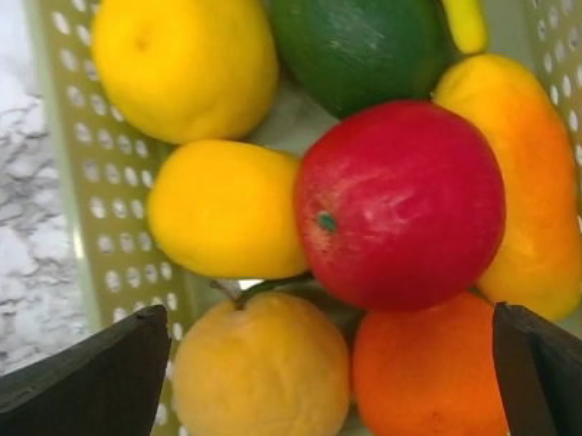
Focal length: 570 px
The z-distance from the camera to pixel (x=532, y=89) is 8.8 in.
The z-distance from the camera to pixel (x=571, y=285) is 8.9 in.
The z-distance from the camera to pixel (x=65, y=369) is 4.1 in.
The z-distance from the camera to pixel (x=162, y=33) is 8.8 in.
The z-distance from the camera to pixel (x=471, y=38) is 9.0 in.
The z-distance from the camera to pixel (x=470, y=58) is 9.0 in.
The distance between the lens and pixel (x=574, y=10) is 8.2 in.
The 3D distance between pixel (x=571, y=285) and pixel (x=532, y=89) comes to 3.3 in.
